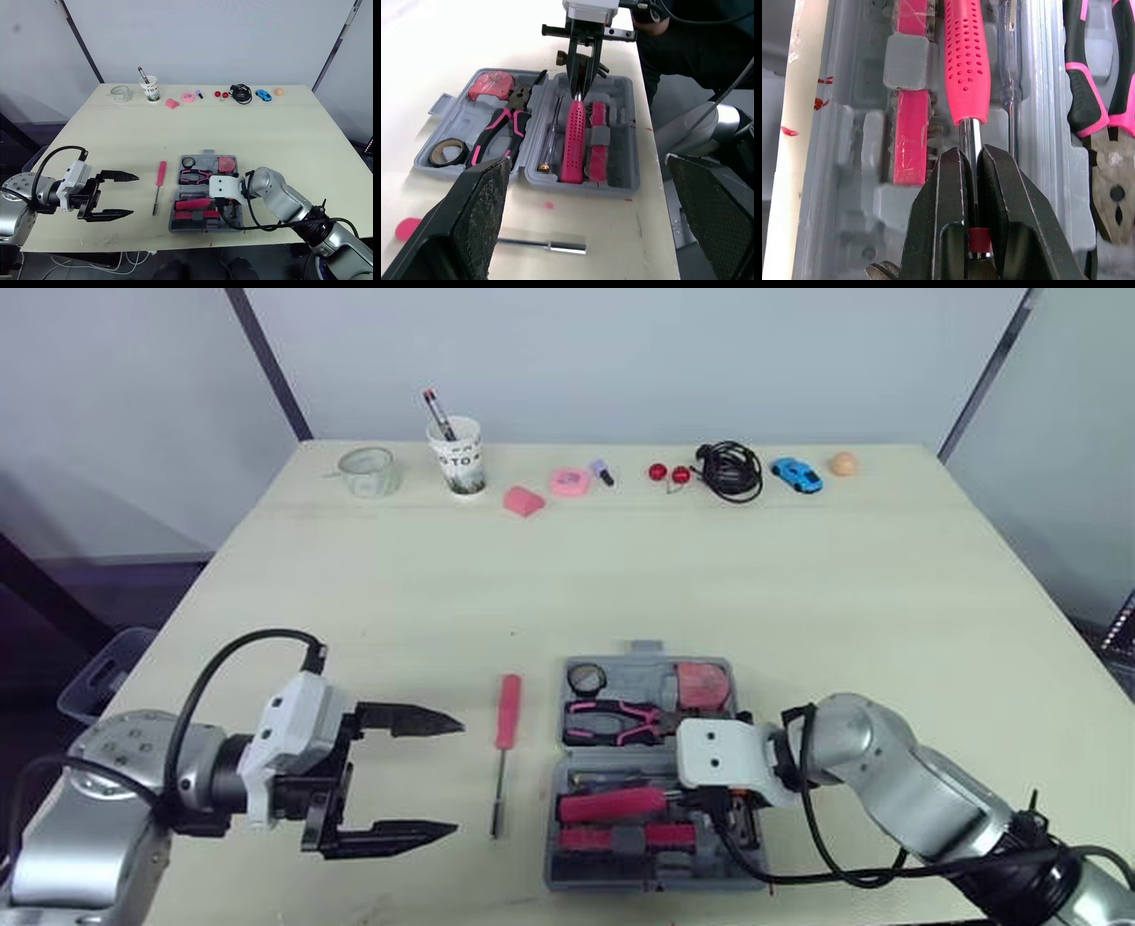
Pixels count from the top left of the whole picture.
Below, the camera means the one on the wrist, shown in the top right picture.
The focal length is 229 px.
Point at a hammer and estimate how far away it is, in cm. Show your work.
Position in the image: (966, 59)
Opposite edges: (951, 114), (987, 113)
Size in the image = √((987 − 951)² + (114 − 113)²) = 36 px
Actual size ≈ 1.6 cm
Depth = focal length × actual size ÷ size in the image = 229 × 1.6 ÷ 36 = 10.2 cm
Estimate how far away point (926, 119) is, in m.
0.117
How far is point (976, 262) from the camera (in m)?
0.068
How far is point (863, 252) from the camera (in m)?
0.114
